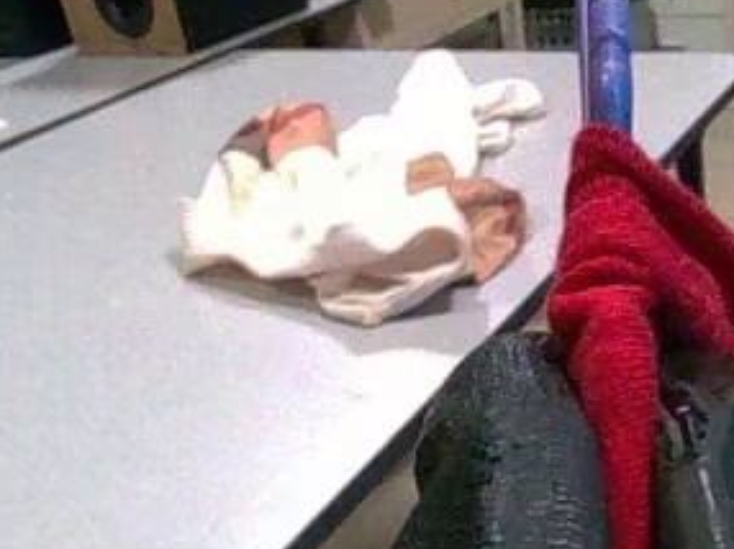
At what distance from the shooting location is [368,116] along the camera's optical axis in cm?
104.3

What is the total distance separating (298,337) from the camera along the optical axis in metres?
0.65

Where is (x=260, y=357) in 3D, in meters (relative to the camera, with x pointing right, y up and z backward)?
(-0.062, -0.051, -0.634)

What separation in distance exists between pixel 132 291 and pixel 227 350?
5.41 inches

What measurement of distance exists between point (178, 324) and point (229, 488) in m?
0.20

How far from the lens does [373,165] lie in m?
0.78

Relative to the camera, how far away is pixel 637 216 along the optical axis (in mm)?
88

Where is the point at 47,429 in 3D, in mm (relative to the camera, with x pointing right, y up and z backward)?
(-176, -88, -605)

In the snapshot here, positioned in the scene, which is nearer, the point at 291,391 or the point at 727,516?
the point at 727,516

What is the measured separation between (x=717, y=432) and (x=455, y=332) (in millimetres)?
552

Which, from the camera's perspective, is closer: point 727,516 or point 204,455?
point 727,516

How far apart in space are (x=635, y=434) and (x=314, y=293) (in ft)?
2.08

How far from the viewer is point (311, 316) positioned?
671mm

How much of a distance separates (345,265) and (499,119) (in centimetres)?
35.5

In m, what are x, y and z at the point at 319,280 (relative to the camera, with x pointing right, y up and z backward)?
(-0.029, -0.005, -0.677)

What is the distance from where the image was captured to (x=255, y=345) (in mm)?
652

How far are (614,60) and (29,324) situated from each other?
683 millimetres

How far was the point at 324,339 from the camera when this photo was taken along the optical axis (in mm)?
643

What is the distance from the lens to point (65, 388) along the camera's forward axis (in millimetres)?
646

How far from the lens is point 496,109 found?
953 millimetres
